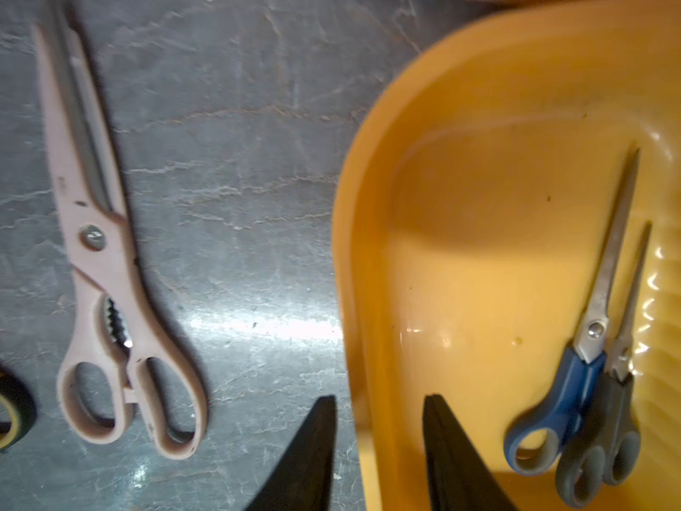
To center on the shallow yellow plastic box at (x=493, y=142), the arm must translate right.
From the wrist cam's viewpoint, getting the tool on the blue-handled scissors at (x=555, y=417) means going down.
The blue-handled scissors at (x=555, y=417) lie ahead of the gripper tips, along the gripper axis, by 40mm.
In the gripper's frame, the shallow yellow plastic box sits relative to its pointing line, up or down, at 71mm up.
The lateral shift required before the jaws line up with the blue-handled scissors at (x=555, y=417) is 96mm right.
